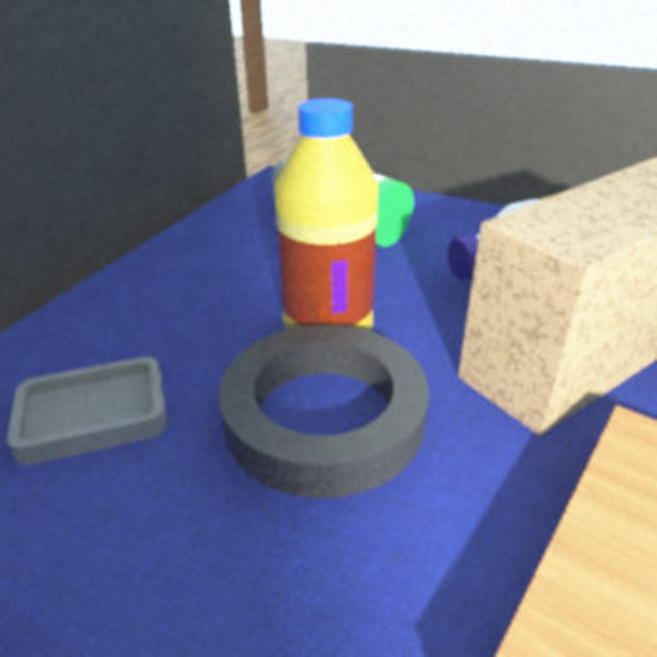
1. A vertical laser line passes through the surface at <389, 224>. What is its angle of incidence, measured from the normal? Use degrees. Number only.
90
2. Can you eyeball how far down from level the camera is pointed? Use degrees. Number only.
36
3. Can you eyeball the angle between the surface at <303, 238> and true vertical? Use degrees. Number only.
0
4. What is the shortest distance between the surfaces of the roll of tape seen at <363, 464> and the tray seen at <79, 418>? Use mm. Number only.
32
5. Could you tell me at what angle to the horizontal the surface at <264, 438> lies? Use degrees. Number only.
0
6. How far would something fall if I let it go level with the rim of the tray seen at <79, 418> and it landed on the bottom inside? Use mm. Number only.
8
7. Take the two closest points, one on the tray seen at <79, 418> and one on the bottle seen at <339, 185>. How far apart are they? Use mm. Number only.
88
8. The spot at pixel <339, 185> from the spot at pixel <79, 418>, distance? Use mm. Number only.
194
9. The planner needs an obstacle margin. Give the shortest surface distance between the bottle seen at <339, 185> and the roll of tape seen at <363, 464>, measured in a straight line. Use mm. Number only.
7
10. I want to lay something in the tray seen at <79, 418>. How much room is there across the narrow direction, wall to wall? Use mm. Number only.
47
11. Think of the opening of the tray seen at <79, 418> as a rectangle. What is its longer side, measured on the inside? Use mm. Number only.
69
